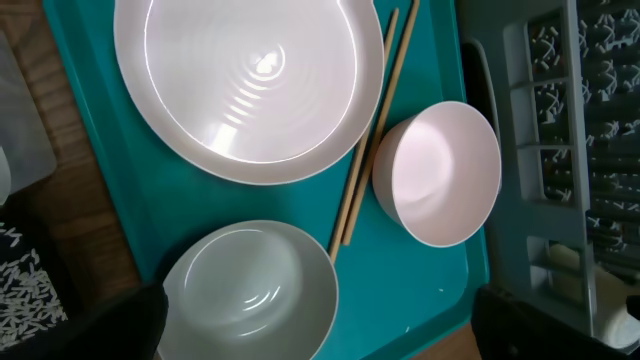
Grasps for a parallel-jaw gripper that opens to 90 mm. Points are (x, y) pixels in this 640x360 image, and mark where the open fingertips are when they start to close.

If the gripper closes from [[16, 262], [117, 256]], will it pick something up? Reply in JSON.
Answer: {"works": false, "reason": "slips"}

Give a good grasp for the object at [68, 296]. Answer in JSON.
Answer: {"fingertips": [[41, 288], [83, 264]]}

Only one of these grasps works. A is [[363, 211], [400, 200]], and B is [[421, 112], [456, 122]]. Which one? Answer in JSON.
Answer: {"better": "A", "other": "too_narrow"}

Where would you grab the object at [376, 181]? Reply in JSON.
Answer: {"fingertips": [[435, 140], [443, 94]]}

